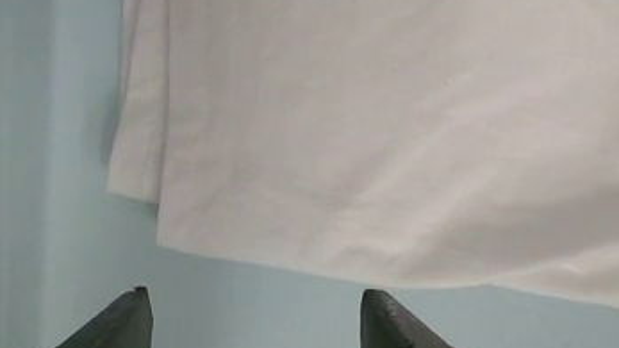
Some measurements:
Question: Swinging the camera to the left, is the cloth near x=420, y=66 lost from view earlier or later than the middle of the current shot?
A) earlier B) later
Answer: A) earlier

Question: With x increasing rightward, is the step dx from the image centre to the cloth near x=420, y=66 positive?
A) no B) yes
Answer: B) yes

